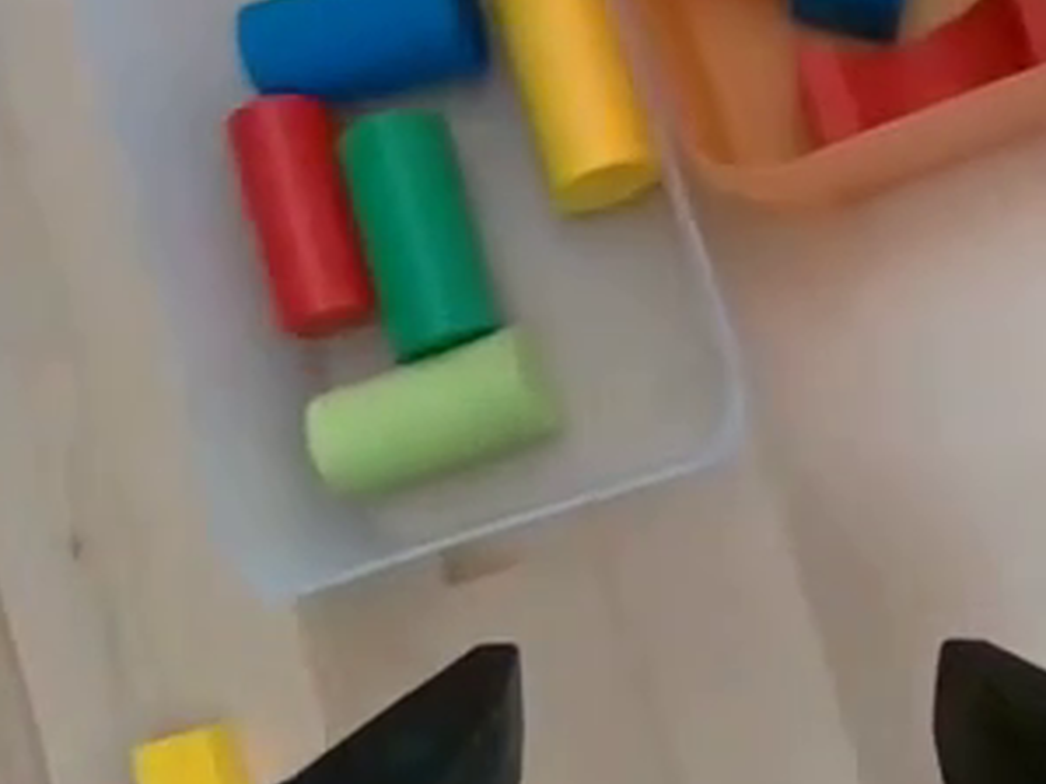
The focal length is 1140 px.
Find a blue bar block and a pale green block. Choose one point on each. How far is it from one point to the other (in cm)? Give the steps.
Blue bar block: pixel (358, 40), depth ≈ 29.2 cm
Pale green block: pixel (460, 407), depth ≈ 28.8 cm
Offset in the image plane ≈ 9.9 cm
Depth offset = 29.2 − 28.8 = 0.4 cm
Distance = √(offset in the image plane² + depth offset²) = √(9.9² + 0.4²) = 9.9 cm
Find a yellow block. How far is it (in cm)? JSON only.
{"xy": [194, 782], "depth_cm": 31.7}
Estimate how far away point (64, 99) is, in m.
0.34
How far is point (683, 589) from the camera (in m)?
0.31
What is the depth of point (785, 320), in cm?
30.0
